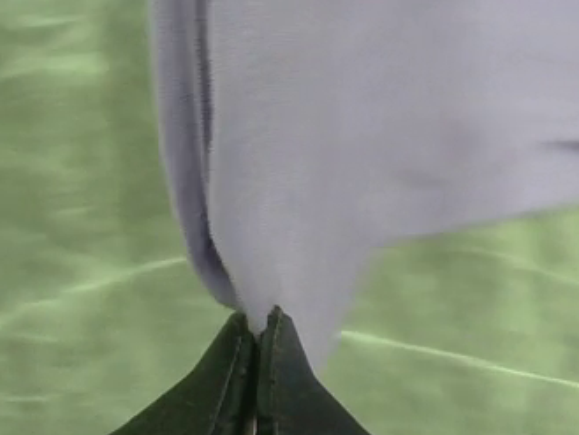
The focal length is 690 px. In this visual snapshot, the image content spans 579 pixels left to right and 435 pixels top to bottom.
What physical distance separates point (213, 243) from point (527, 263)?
11.1 cm

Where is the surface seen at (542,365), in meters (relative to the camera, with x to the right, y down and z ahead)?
(0.095, 0.056, 0.259)

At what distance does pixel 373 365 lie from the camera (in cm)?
25.0

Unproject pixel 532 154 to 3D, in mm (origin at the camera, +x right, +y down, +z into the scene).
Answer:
(82, -21, 234)

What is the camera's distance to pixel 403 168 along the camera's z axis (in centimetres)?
23.1

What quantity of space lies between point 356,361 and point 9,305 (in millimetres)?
122

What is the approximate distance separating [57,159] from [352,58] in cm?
9.8

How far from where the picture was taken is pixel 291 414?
0.292 feet

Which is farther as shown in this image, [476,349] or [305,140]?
[476,349]

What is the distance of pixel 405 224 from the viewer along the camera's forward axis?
0.779 feet

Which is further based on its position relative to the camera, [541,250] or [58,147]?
[541,250]

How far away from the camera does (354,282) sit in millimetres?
241

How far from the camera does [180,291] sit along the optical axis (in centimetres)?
23.5

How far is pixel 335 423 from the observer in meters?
0.087

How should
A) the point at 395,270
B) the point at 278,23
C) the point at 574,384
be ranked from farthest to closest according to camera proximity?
the point at 574,384, the point at 395,270, the point at 278,23

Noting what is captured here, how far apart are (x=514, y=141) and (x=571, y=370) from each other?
0.309ft

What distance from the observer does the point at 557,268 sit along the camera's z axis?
0.816 feet

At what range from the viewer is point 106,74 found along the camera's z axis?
0.702 feet

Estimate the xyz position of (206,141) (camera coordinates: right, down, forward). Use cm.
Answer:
(-2.7, -2.4, 22.3)

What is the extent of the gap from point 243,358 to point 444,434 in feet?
0.566

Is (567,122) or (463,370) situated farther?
(463,370)

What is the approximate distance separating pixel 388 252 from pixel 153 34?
0.345 feet

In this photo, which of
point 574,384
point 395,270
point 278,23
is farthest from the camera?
point 574,384
